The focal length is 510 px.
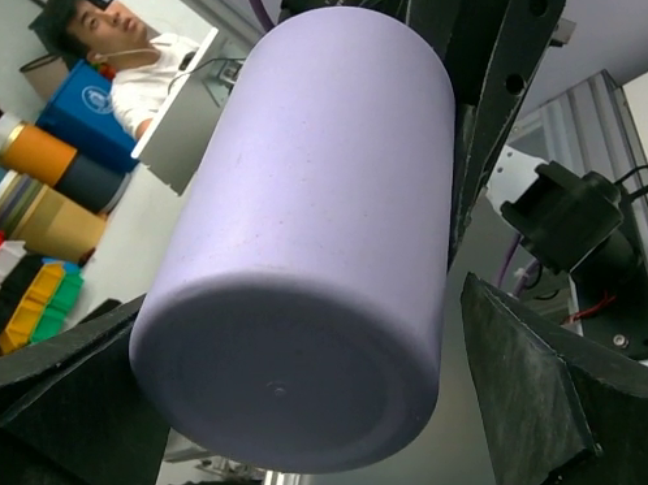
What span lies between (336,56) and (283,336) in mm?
80

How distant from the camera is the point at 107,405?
97 millimetres

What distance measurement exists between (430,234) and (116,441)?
7.5 cm

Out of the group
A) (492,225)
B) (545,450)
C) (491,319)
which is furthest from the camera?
(492,225)

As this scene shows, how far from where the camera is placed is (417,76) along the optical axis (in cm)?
14.1

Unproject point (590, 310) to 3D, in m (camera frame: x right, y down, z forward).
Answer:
(0.262, 0.067, 0.493)

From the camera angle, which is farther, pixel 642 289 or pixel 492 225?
pixel 492 225

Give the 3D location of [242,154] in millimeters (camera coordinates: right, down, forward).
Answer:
(-18, -19, 112)

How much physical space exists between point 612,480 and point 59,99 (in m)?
2.71

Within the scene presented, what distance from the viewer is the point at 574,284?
51.4 centimetres

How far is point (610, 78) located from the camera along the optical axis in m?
0.64

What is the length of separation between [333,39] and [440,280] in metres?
0.08

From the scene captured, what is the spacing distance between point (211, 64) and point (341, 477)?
69.3cm

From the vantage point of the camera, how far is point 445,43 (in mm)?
189

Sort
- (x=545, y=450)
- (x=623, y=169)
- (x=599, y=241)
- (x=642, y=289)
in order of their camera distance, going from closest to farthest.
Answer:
(x=545, y=450)
(x=599, y=241)
(x=642, y=289)
(x=623, y=169)

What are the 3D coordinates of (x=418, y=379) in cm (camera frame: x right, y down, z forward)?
(1.7, 2.5, 9.4)

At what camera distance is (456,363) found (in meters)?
0.61

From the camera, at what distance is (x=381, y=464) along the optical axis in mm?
617

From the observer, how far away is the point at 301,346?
9.1cm

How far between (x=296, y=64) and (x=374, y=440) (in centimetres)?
9.5

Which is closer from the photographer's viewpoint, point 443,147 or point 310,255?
point 310,255

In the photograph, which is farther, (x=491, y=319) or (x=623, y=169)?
(x=623, y=169)

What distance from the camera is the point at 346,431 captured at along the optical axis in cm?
10.5
